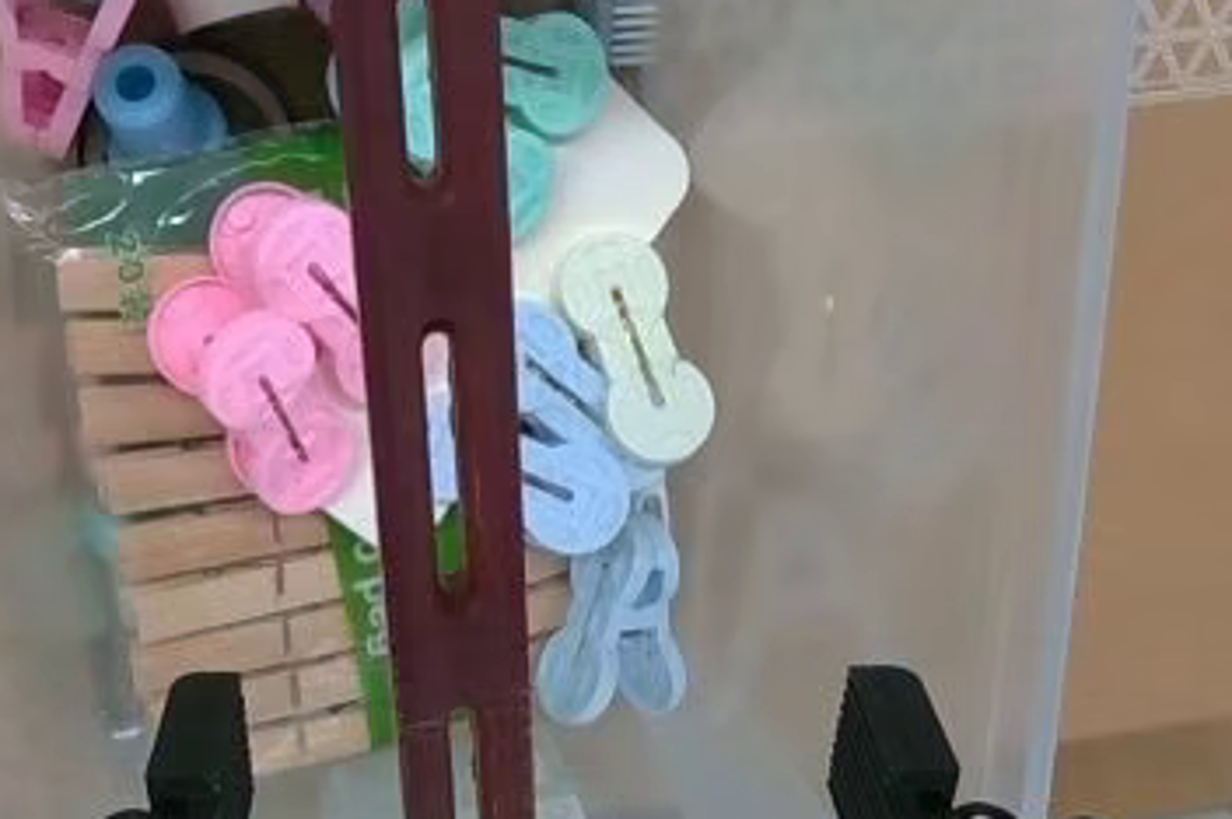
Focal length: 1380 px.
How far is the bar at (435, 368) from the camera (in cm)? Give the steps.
Physical size: about 1.7 cm
Endpoints: (367, 373), (511, 364)
Size in pixels = sqrt((511 - 367)^2 + (373 - 364)^2) = 144 px
Depth = focal length * physical size / size in pixels = 1380 * 1.7 / 144 = 16.3 cm
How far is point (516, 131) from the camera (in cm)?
29.3
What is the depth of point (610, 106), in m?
0.308
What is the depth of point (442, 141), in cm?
15.6
